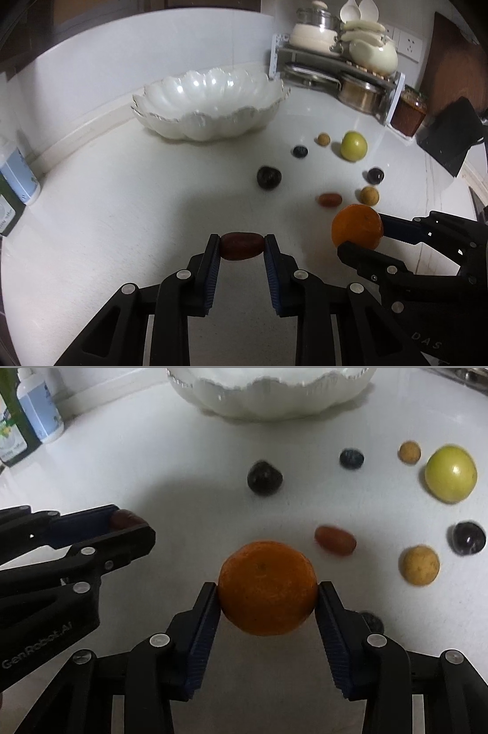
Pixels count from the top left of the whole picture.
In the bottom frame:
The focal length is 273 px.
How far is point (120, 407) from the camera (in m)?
0.404
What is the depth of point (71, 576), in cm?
8.5
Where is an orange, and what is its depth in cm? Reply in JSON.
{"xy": [267, 587], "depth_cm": 10.4}
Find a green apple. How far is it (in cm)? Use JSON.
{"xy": [450, 473], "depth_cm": 17.7}
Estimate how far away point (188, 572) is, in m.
0.182
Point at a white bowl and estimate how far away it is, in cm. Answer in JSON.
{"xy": [273, 384], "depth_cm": 22.3}
